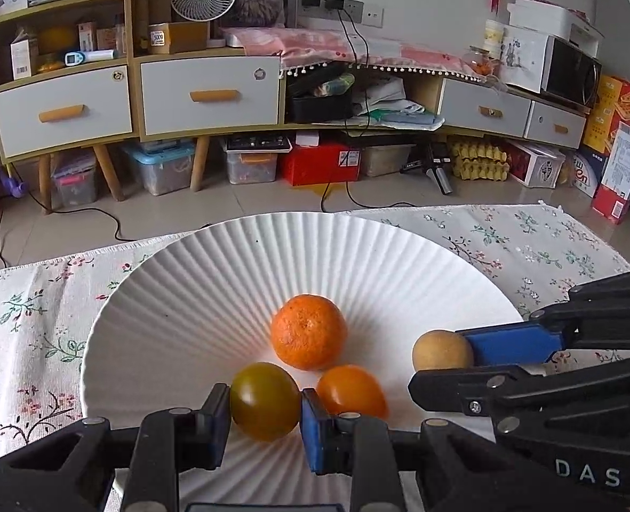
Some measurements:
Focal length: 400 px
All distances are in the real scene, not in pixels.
the point at <158, 261> distance from the point at <196, 197> ... 928 millimetres
lens-to-point at <158, 261> distance ... 202 millimetres
closer: the point at <16, 409> or the point at <436, 50> ... the point at <16, 409>
depth separation the point at <519, 333> to the point at <196, 197> ... 931 millimetres
true distance the point at <444, 347> to the point at <247, 491> ... 97 millimetres
estimated depth of the point at <247, 491> ... 122 millimetres
